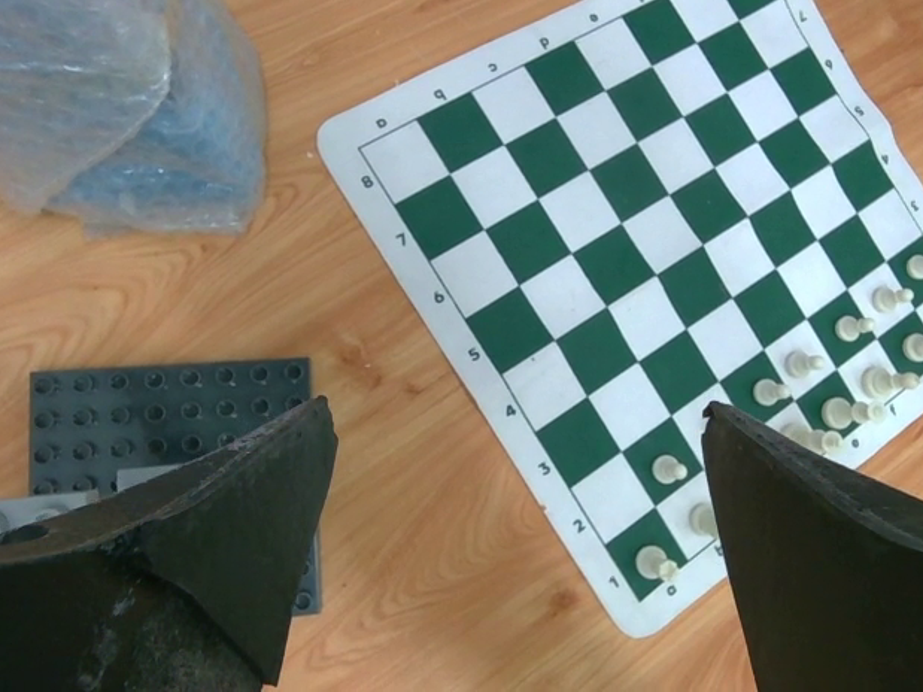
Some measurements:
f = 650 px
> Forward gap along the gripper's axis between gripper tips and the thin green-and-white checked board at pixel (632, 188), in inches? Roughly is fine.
9 in
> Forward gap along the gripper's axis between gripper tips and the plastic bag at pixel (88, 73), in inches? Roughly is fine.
5 in
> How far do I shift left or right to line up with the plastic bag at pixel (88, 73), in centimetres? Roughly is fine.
left 15 cm
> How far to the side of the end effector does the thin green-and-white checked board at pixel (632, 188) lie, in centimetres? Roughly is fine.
right 7 cm
